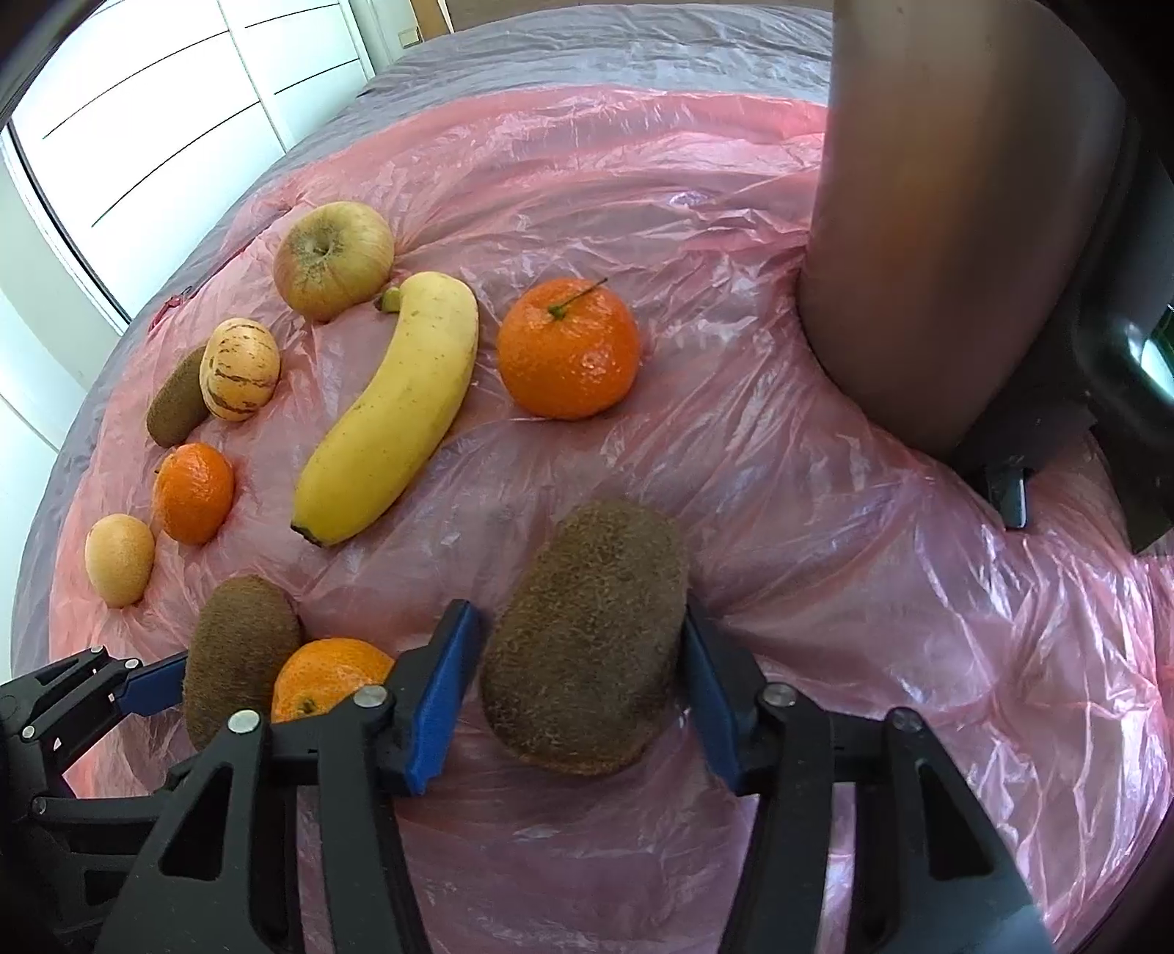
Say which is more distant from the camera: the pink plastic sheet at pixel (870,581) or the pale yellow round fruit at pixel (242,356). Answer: pale yellow round fruit
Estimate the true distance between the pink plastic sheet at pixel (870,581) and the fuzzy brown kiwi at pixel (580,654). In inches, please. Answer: 2.8
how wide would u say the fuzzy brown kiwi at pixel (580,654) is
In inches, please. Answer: 1.6
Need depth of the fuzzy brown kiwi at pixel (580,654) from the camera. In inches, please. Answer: 3.5
